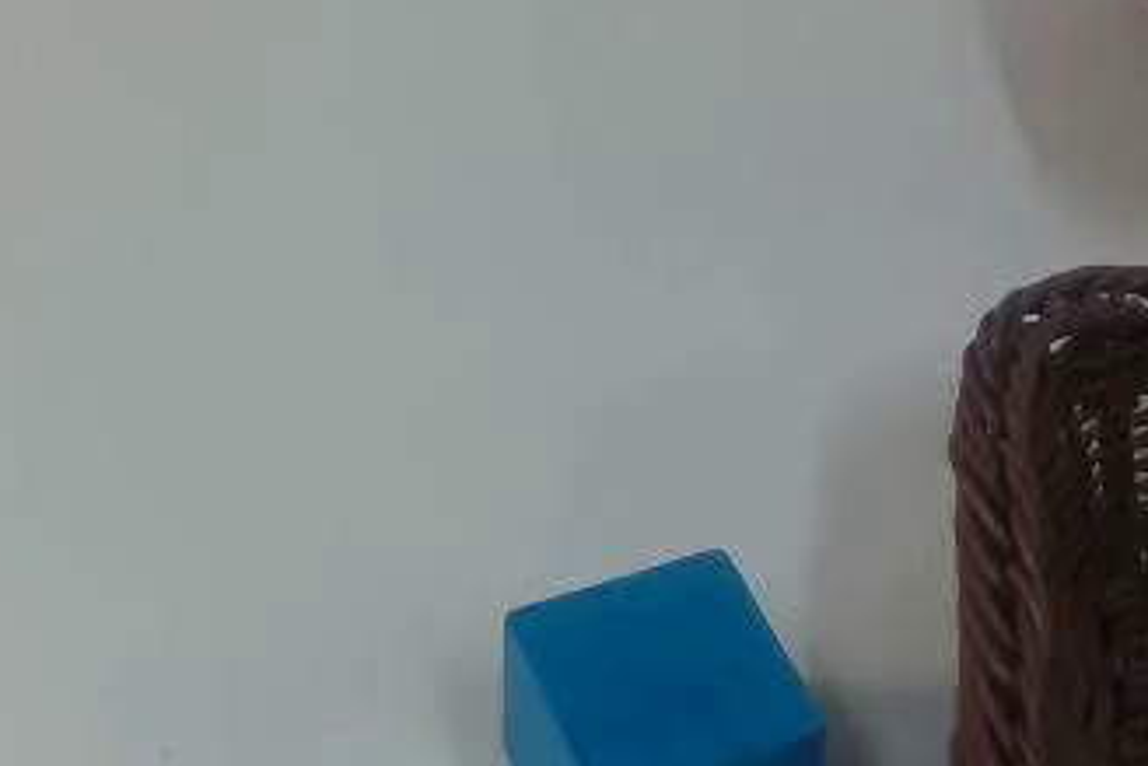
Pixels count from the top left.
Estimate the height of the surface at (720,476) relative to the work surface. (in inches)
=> 0.0in
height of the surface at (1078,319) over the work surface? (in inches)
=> 2.4in
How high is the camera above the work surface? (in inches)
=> 15.5in
